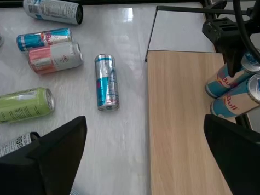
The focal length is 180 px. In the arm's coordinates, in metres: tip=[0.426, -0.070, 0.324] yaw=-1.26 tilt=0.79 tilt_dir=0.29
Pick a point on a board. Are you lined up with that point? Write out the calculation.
Board: pixel (183, 107)
Where the gripper would land if lowered straight down: (129, 162)
Offset right in the image ≈ 0.123 m
Offset up in the image ≈ 0.116 m
Image right, in the arm's axes = (cos(yaw), sin(yaw)) = (cos(-1.26), sin(-1.26)) = (0.306, -0.952)
Image up, in the arm's axes = (-sin(yaw), cos(yaw)) = (0.952, 0.306)
Move = offset right × image right + offset up × image up = 0.123 × (0.306, -0.952) + 0.116 × (0.952, 0.306) = (0.148, -0.082) m
New position = tip + move = (0.426, -0.070) + (0.148, -0.082) = (0.574, -0.152) m
Distance to move = √(0.148² + (-0.082)²) = 0.169 m
Lined up (within 0.02 m)? 0.169 ≥ 0.02, so no
